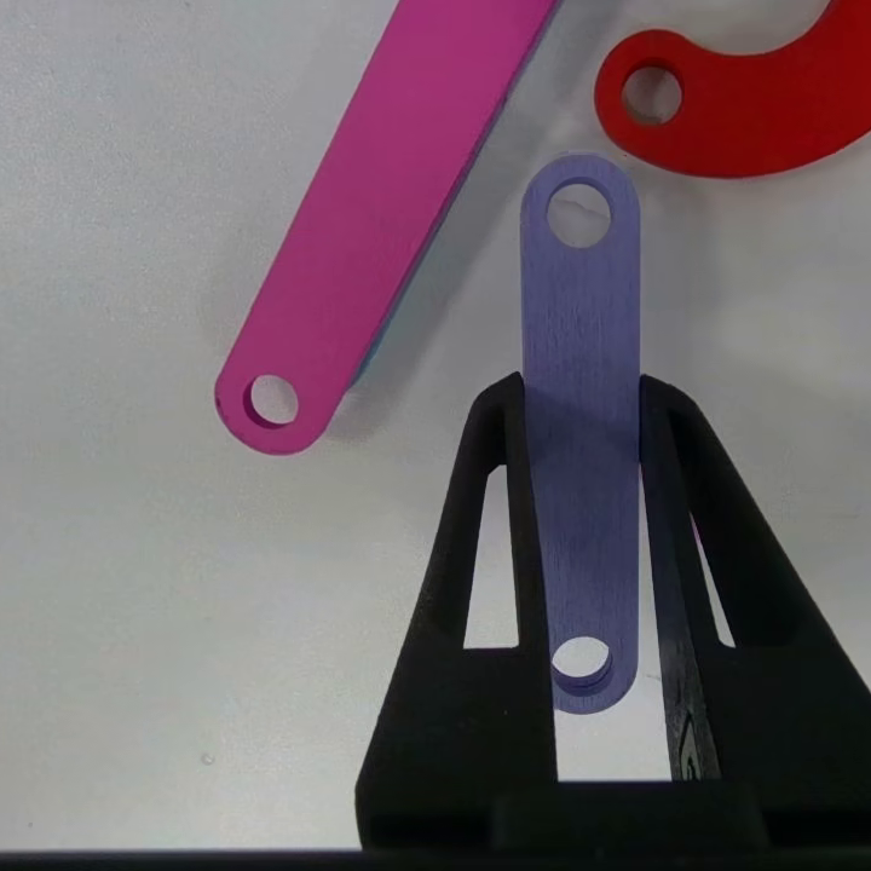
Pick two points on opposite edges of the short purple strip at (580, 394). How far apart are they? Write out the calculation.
Actual span ≈ 8.8 cm
Opposite edges: (579, 155), (583, 714)
Span in pixels = sqrt((583 - 579)^2 + (714 - 155)^2) = 559 px
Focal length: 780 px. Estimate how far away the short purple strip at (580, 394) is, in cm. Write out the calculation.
Depth = focal length * actual span / span in pixels = 780 * 8.8 / 559 = 12.3 cm
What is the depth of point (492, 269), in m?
0.137
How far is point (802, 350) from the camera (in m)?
0.139
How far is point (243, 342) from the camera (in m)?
0.133
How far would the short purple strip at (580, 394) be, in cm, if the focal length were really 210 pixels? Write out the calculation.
Depth = focal length * actual span / span in pixels = 210 * 8.8 / 559 = 3.3 cm
